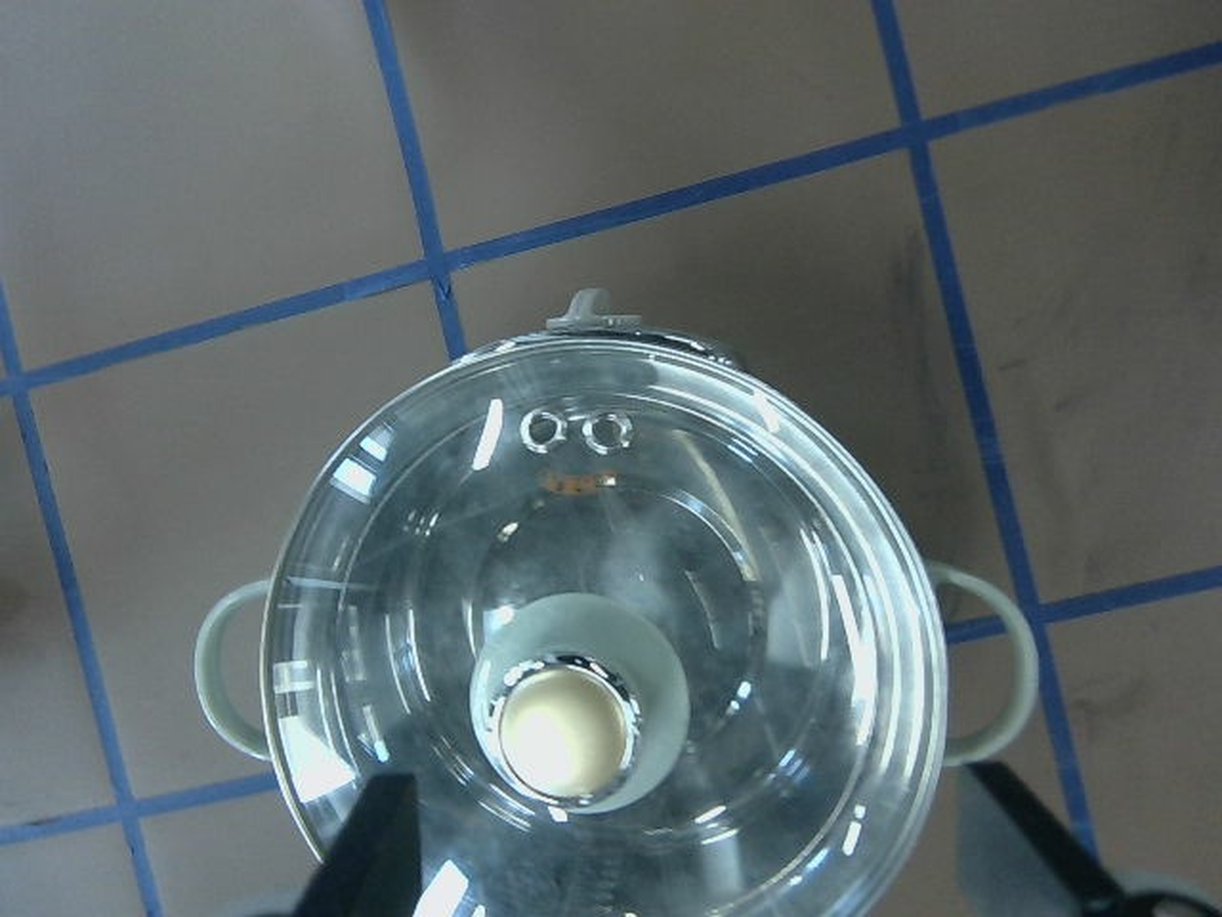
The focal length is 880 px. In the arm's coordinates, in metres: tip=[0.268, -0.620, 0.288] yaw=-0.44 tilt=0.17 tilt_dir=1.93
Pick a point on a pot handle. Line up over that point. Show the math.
Pot handle: at (222, 715)
Spot straight below the gripper: (707, 617)
Gap right in the image ≈ -0.188 m
Gap up in the image ≈ -0.034 m
Image right, in the arm's axes = (cos(yaw), sin(yaw)) = (cos(-0.44), sin(-0.44)) = (0.905, -0.426)
Image up, in the arm's axes = (-sin(yaw), cos(yaw)) = (0.426, 0.905)
Move = gap right * image right + gap up * image up = -0.188 * (0.905, -0.426) + (-0.034) * (0.426, 0.905) = (-0.185, 0.049) m
Goal = tip + move = (0.268, -0.620) + (-0.185, 0.049) = (0.083, -0.571) m
Distance to move = sqrt((-0.185)^2 + 0.049^2) = 0.191 m
Lined up to begin with (within 0.02 m)? 0.191 >= 0.02, so no
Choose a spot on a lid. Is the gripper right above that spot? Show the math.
Lid: at (655, 763)
Spot straight below the gripper: (707, 617)
Gap right in the image ≈ -0.014 m
Gap up in the image ≈ -0.032 m
Image right, in the arm's axes = (cos(yaw), sin(yaw)) = (cos(-0.44), sin(-0.44)) = (0.905, -0.426)
Image up, in the arm's axes = (-sin(yaw), cos(yaw)) = (0.426, 0.905)
Move = gap right * image right + gap up * image up = -0.014 * (0.905, -0.426) + (-0.032) * (0.426, 0.905) = (-0.026, -0.023) m
Goal = tip + move = (0.268, -0.620) + (-0.026, -0.023) = (0.242, -0.643) m
Distance to move = sqrt((-0.026)^2 + (-0.023)^2) = 0.035 m
Lined up (within 0.02 m)? 0.035 >= 0.02, so no
